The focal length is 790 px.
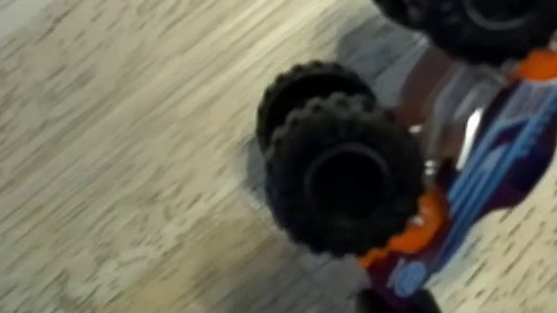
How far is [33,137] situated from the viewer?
18.6 centimetres

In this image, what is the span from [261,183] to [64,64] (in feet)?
0.181

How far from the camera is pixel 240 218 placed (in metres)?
0.186

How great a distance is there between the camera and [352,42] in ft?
0.640

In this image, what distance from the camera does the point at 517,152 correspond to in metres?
0.142

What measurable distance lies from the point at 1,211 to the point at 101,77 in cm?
4.0

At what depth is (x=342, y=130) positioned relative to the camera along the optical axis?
0.131m

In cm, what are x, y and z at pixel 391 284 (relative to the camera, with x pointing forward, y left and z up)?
(15.1, -2.2, -2.5)

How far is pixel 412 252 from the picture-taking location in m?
0.147

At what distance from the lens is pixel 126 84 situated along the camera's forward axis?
190 millimetres

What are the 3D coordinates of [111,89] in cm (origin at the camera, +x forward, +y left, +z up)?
(19.0, 4.0, 1.6)

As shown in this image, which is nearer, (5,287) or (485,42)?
(485,42)

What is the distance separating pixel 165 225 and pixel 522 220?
85 mm

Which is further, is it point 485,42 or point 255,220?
point 255,220

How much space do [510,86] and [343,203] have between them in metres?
0.034

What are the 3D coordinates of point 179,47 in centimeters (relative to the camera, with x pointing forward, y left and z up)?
(19.3, 2.4, 2.6)

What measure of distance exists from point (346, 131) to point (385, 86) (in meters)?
0.066

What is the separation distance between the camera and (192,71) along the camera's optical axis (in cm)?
19.2

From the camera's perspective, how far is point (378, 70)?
194mm
